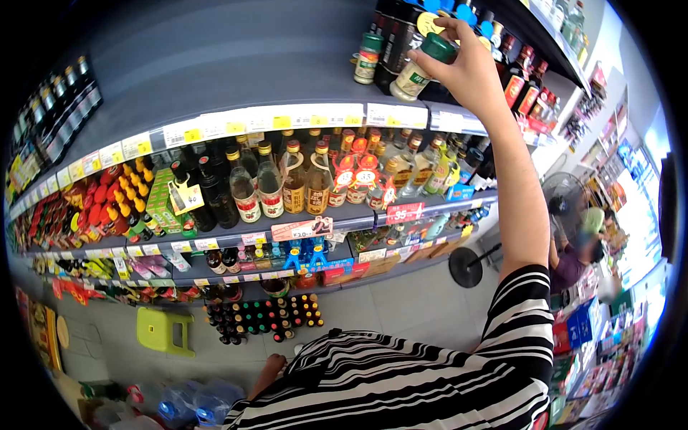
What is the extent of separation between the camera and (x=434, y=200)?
0.780 m

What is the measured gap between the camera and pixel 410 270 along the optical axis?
4.927 ft

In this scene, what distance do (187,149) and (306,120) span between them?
365 millimetres

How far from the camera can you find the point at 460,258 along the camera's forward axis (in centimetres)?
160.1

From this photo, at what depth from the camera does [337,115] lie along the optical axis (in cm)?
34.3

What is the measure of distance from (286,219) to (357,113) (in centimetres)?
39.5

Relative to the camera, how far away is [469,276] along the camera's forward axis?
1.641 m

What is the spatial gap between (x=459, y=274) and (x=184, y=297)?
2.066 m

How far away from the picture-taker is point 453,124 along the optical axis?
1.341ft

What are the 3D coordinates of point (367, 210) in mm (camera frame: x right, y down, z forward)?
(88, 8, 709)

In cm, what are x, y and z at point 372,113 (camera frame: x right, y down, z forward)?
(5.6, -16.5, 35.9)

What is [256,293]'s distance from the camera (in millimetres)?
1251

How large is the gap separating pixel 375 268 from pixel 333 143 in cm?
84.8

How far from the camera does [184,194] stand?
0.425 meters

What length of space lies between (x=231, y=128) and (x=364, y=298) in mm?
1452

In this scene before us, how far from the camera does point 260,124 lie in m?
0.312

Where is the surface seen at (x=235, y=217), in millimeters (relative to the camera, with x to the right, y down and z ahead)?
(-304, 27, 584)
